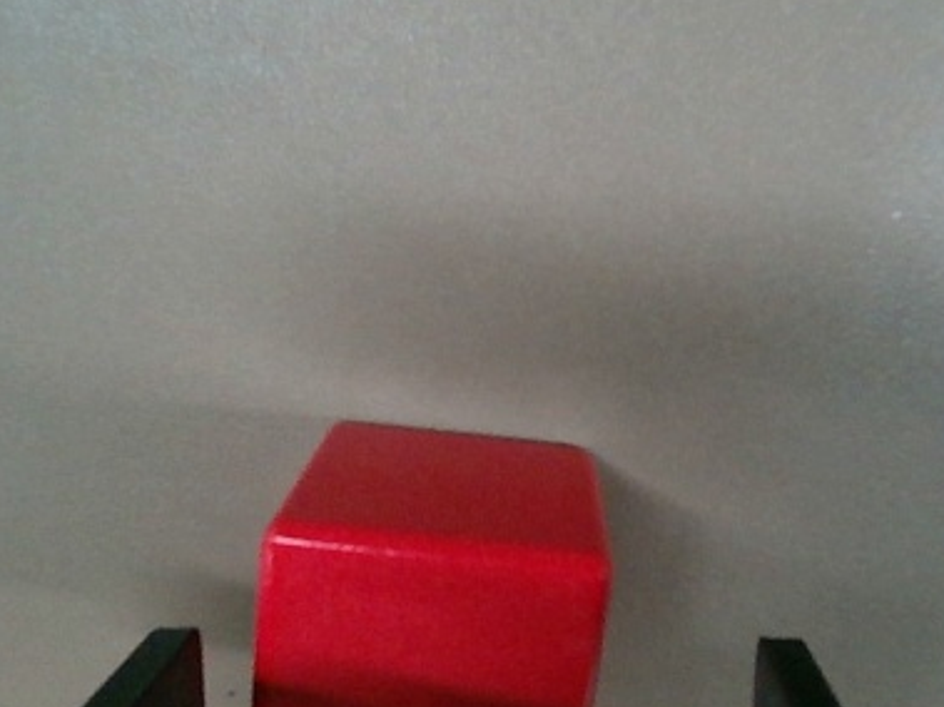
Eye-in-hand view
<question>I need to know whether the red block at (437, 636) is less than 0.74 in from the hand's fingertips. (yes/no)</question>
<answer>no</answer>
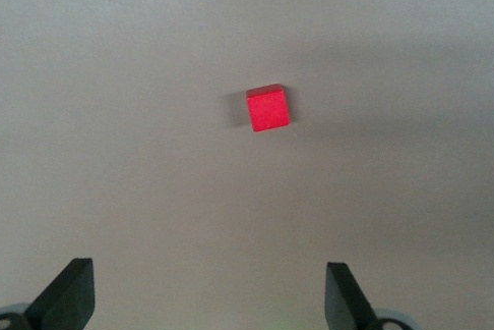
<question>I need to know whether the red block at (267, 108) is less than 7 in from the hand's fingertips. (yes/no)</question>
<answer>no</answer>
